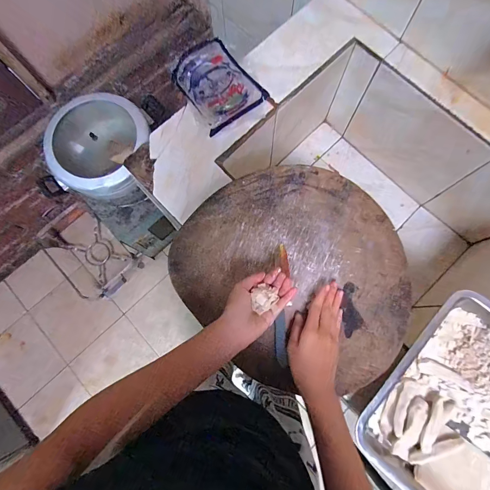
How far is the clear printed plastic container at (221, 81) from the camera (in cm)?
59.5
